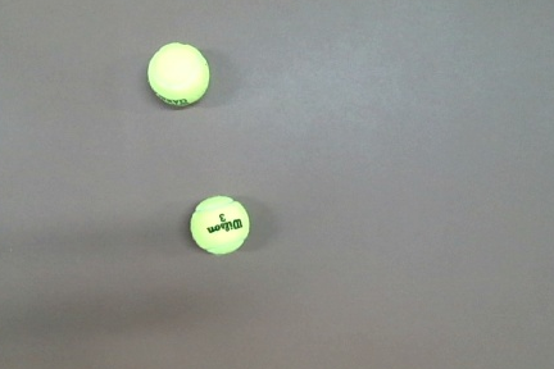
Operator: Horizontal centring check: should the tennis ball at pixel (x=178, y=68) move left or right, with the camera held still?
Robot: right
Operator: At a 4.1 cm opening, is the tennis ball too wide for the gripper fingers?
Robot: Yes
